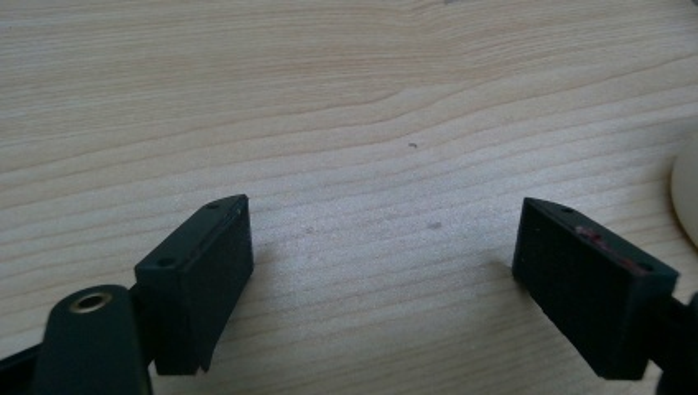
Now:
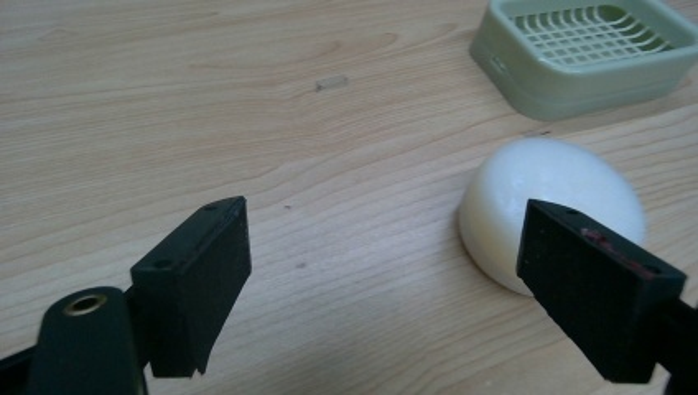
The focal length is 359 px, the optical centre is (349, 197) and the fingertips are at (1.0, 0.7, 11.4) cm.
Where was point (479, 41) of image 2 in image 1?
out of view
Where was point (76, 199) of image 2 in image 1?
[144, 110]
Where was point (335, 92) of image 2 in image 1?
[470, 6]
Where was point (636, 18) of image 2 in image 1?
out of view
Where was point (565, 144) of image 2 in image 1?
out of view
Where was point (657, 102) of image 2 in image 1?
out of view
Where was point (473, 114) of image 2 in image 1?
[670, 45]
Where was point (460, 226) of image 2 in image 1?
[671, 196]
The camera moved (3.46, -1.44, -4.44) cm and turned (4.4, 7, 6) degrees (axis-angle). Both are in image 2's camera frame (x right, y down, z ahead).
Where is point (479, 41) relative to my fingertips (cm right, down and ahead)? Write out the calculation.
Same point in image 1: out of view, so can't triangulate
Depth by eye ~ 23.3 cm
Right of the camera ~ 8.6 cm
Down from the camera ~ -10.2 cm
Offset = (right, down, depth) - fingertips = (8.6, -10.2, 23.3) - (1.0, 0.7, 11.4) = (7.6, -10.9, 11.9) cm
Between the fingers? no
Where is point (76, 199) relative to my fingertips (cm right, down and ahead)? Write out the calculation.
Same point in image 1: (144, 110)
Lens distortion: small
Without the rotation = (144, 110) rotated by (-4.4, -7, -6) degrees = (77, 158)
Shift in y = 158 - 199 = -41 px
Pixels from centre = 158 - 197 = -39 px
Depth = (focal length * move down - pixels from centre * move ahead) / shift = (359 * (-1.44) - (-39) * (-4.44)) / (-41) = (-516.96 - 173.16) / (-41) = -690.12 / (-41) = 16.8 cm
Right of the camera = (x - centre x) * depth / focal length = (76 - 349) * 16.8 / 359 = -12.8 cm
Down from the camera = (y - centre y) * depth / focal length = (199 - 197) * 16.8 / 359 = 0.1 cm
Offset = (right, down, depth) - fingertips = (-12.8, 0.1, 16.8) - (1.0, 0.7, 11.4) = (-13.8, -0.6, 5.4) cm
Between the fingers? no
